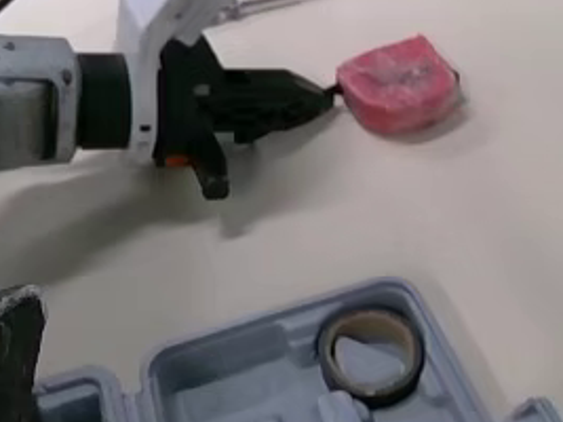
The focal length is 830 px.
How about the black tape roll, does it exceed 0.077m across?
no
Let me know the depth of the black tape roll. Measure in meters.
0.347
